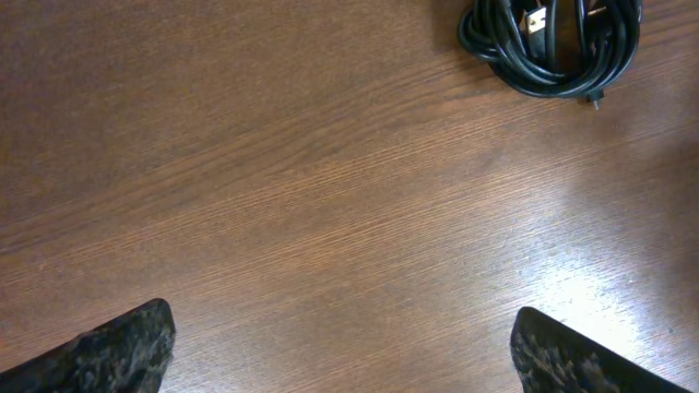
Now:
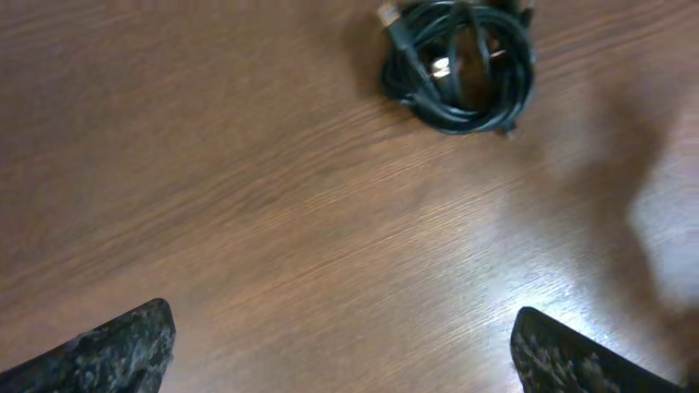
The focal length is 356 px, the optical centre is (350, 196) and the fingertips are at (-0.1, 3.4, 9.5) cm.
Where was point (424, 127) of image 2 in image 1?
[503, 87]
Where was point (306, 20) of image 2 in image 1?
out of view
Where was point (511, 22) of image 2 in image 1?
out of view
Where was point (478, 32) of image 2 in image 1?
out of view
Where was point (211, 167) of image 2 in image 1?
[276, 111]
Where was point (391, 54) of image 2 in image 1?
[477, 1]
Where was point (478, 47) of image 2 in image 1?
[576, 2]
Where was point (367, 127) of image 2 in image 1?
[441, 83]
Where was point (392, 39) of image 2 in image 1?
out of view
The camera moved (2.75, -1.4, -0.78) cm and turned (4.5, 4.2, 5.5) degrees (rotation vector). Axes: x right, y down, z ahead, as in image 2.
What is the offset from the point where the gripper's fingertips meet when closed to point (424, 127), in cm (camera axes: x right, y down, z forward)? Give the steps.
Match in image 1: (503, 87)
Lens distortion: small
Without the rotation = (503, 87) rotated by (-4.5, -4.2, -5.5) degrees = (461, 107)
Parallax in x = 461 − 424 = 37 px
Pixels from centre = 461 − 350 = 111 px
Depth = (focal length × move right − pixels from centre × move ahead) / parallax = (356 × 2.75 − 111 × (-0.78)) / 37 = (979 − (-86.58)) / 37 = 1065.58 / 37 = 28.8 cm
Right of the camera = (x − centre x) × depth / focal length = (424 − 350) × 28.8 / 356 = 6.0 cm
Down from the camera = (y − centre y) × depth / focal length = (127 − 196) × 28.8 / 356 = -5.6 cm
Offset = (right, down, depth) − fingertips = (6.0, -5.6, 28.8) − (-0.1, 3.4, 9.5) = (6.1, -9.0, 19.3) cm
Between the fingers? no
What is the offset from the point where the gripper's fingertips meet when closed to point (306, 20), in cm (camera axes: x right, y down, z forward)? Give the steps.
Match in image 1: out of view, so can't triangulate
Depth ≈ 28.1 cm
Right of the camera ≈ -3.5 cm
Down from the camera ≈ -14.1 cm
Offset = (right, down, depth) − fingertips = (-3.5, -14.1, 28.1) − (-0.1, 3.4, 9.5) = (-3.4, -17.5, 18.6) cm
Between the fingers? no
